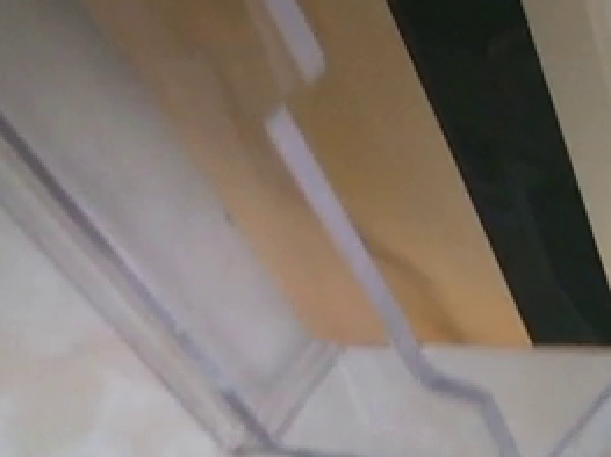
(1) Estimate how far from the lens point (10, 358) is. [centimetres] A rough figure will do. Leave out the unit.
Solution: 12
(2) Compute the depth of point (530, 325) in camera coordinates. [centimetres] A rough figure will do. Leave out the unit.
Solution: 13
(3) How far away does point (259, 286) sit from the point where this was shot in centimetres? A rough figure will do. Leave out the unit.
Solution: 15
